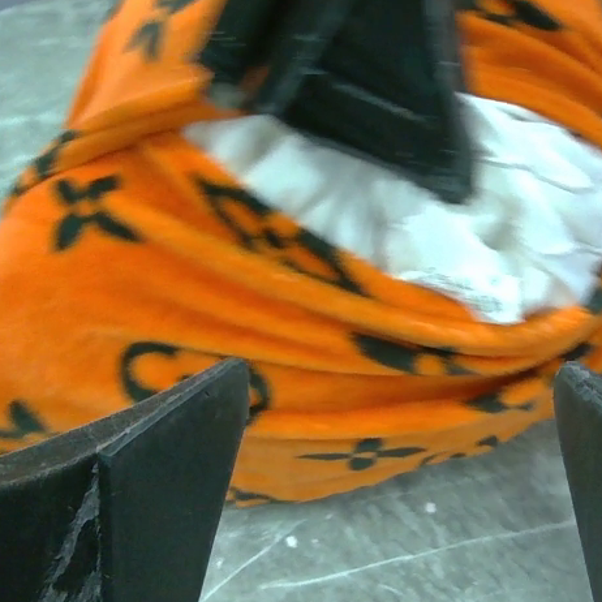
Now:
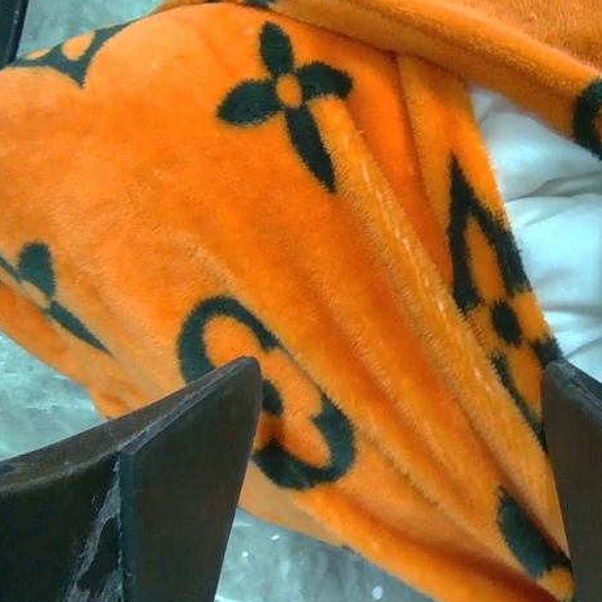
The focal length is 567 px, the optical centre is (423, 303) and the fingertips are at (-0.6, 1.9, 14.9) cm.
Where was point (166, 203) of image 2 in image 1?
[60, 319]
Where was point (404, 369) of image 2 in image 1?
[247, 306]
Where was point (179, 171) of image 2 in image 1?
[54, 295]
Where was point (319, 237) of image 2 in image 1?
[151, 271]
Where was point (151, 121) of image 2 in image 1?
[24, 282]
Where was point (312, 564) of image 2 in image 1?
[368, 518]
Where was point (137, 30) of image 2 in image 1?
out of view
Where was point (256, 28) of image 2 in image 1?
[52, 188]
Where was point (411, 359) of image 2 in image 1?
[247, 298]
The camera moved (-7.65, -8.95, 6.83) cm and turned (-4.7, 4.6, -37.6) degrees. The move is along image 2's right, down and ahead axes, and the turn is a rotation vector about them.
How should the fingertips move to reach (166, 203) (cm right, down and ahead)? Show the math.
Same point in image 1: (60, 319)
Lens distortion: small
Without the rotation = (60, 319) rotated by (4.7, -4.6, 37.6) degrees = (75, 19)
Disparity in y = 19 - 203 = -184 px
Pixels from centre = 19 - 303 = -284 px
Depth = (focal length * move down - pixels from centre * move ahead) / disparity = (567 * (-8.95) - (-284) * 6.83) / (-184) = (-5074.65 - (-1939.72)) / (-184) = -3134.93 / (-184) = 17.0 cm
Right of the camera = (x - centre x) * depth / focal length = (166 - 423) * 17.0 / 567 = -7.7 cm
Down from the camera = (y - centre y) * depth / focal length = (203 - 303) * 17.0 / 567 = -3.0 cm
From the fingertips = (right, down, depth) - fingertips = (-7.7, -3.0, 17.0) - (-0.6, 1.9, 14.9) = (-7.1, -4.9, 2.1) cm
Between the fingers? no
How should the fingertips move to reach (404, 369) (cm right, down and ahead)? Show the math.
Same point in image 1: (247, 306)
Lens distortion: small
Without the rotation = (247, 306) rotated by (4.7, -4.6, 37.6) degrees = (248, 135)
Disparity in y = 135 - 369 = -234 px
Pixels from centre = 135 - 303 = -168 px
Depth = (focal length * move down - pixels from centre * move ahead) / disparity = (567 * (-8.95) - (-168) * 6.83) / (-234) = (-5074.65 - (-1147.44)) / (-234) = -3927.21 / (-234) = 16.8 cm
Right of the camera = (x - centre x) * depth / focal length = (404 - 423) * 16.8 / 567 = -0.6 cm
Down from the camera = (y - centre y) * depth / focal length = (369 - 303) * 16.8 / 567 = 2.0 cm
From the fingertips = (right, down, depth) - fingertips = (-0.6, 2.0, 16.8) - (-0.6, 1.9, 14.9) = (0.0, 0.1, 1.9) cm
Between the fingers? maybe
